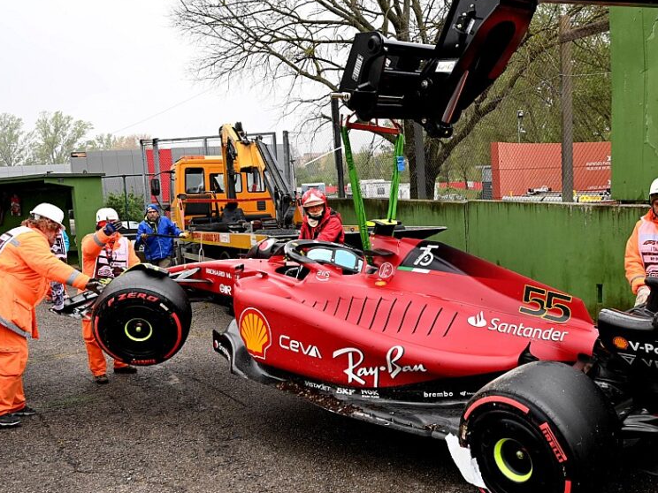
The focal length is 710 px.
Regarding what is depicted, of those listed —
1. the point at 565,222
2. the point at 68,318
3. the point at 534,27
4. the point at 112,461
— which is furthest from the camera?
the point at 534,27

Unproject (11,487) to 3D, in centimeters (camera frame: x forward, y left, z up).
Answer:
(450, 190, -145)

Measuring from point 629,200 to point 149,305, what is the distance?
557 centimetres

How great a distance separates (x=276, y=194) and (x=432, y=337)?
29.3ft

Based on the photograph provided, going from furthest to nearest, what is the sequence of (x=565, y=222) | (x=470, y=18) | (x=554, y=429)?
(x=565, y=222) → (x=470, y=18) → (x=554, y=429)

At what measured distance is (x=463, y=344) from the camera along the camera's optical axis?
418cm

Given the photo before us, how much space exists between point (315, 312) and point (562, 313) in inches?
62.4

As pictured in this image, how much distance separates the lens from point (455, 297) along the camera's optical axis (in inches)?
178

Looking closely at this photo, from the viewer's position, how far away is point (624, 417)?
3.47m

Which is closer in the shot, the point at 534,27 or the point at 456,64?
the point at 456,64

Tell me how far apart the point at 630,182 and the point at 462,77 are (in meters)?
4.63

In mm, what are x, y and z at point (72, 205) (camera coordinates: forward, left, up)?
(15825, 5423, 875)

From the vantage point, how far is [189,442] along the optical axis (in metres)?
5.09

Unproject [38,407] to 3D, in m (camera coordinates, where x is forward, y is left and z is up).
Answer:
(6.11, 2.37, -1.33)

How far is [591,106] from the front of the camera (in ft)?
27.8

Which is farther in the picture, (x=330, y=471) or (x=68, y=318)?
(x=68, y=318)

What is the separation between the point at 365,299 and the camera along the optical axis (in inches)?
181

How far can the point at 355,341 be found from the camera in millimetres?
4446

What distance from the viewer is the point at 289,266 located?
5187mm

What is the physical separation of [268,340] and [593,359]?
2.17 m

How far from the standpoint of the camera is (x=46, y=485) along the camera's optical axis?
4.49 m

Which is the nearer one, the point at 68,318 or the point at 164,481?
the point at 164,481

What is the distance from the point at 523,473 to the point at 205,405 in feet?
10.5
